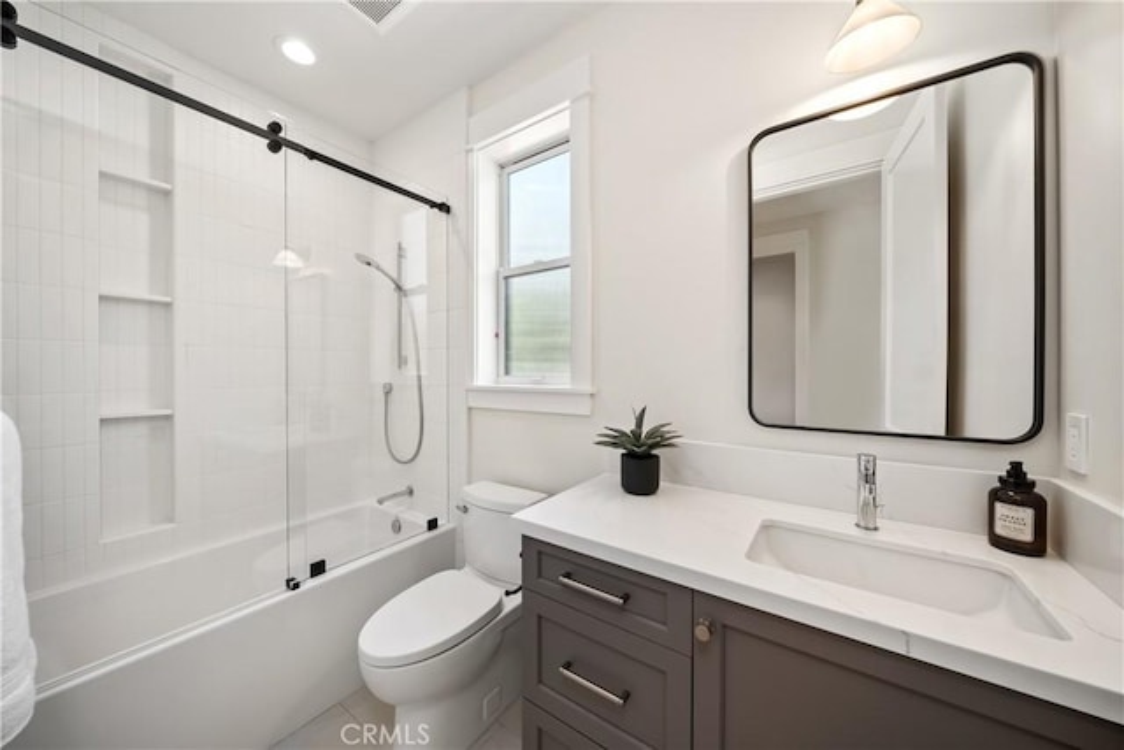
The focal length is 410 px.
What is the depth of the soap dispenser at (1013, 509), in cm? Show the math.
Edges: (1016, 460), (1016, 554)
Actual size ≈ 19.3 cm
Size in pixels = 554 − 460 = 94 px
Distance from the camera = focal length × actual size / size in pixels = 410 × 19.3 / 94 = 84.2 cm
